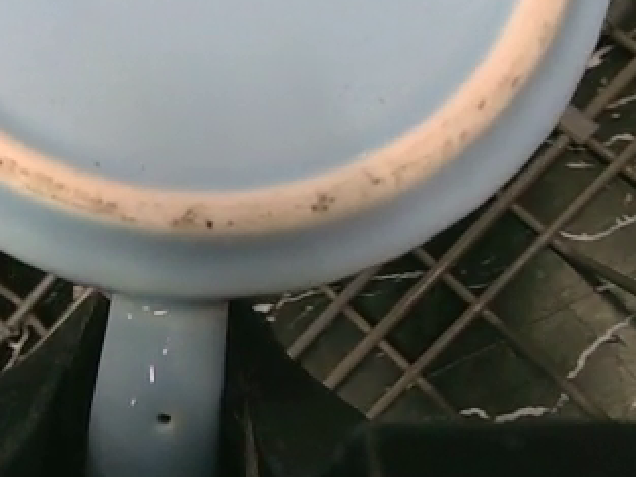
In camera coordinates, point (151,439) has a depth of 3.6 in.
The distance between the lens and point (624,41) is 9.7 in.
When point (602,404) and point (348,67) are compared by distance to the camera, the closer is point (348,67).
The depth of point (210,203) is 3.3 in.
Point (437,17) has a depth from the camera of 3.6 in.
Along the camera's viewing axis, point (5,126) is 3.3 in out.
